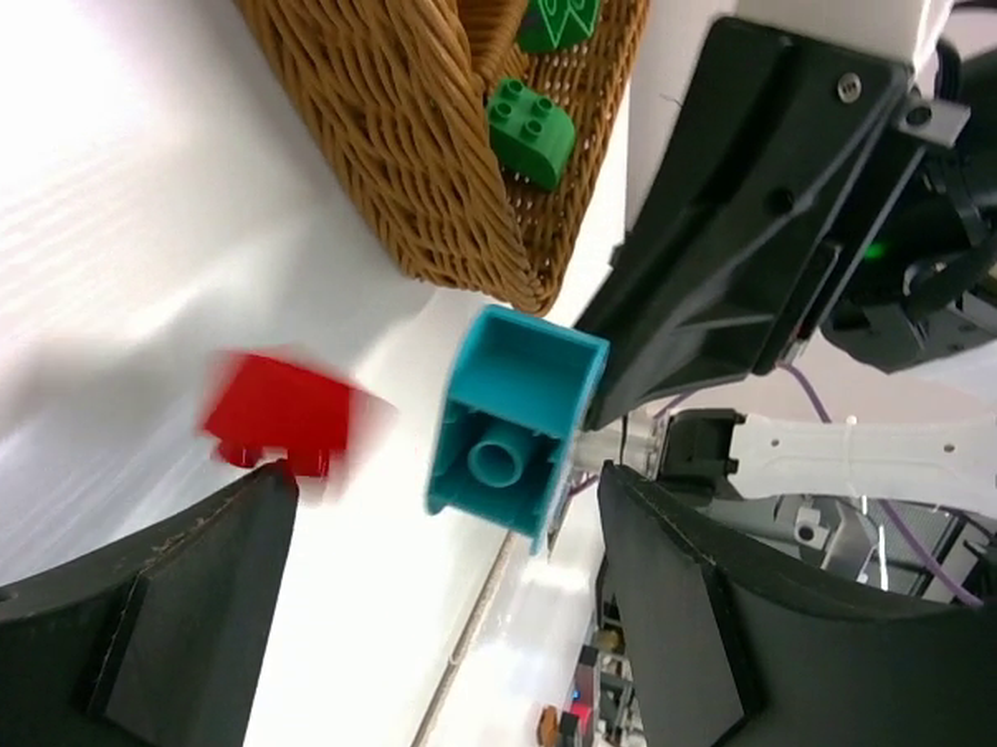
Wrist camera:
With respect to the gripper tips, the lateral displacement of the wicker tray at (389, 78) is 17 mm to the left.
With respect to the gripper tips, the lateral displacement of the green studded plastic brick at (531, 133) is 35 mm to the right.
Measured along the approach axis, the fingertips are short of the green studded plastic brick at (531, 133) by 199 mm.
The wicker tray lies at roughly 185 mm from the camera.
